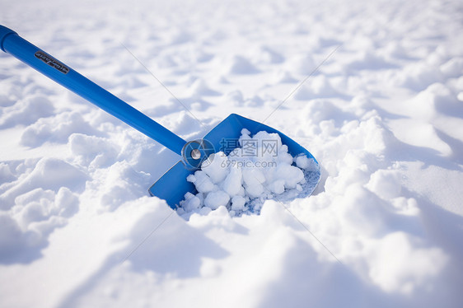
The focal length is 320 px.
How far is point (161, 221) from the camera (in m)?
0.404
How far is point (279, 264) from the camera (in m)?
0.340
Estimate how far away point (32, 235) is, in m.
0.412
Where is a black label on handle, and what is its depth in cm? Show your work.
Location: (52, 62)
Edges: (35, 53), (68, 72)
Apparent size = sqrt((68 - 35)**2 + (72 - 53)**2) = 38 px
Actual size ~ 6.3 cm
Distance from the camera = focal length * actual size / apparent size = 320 * 6.3 / 38 = 53.1 cm
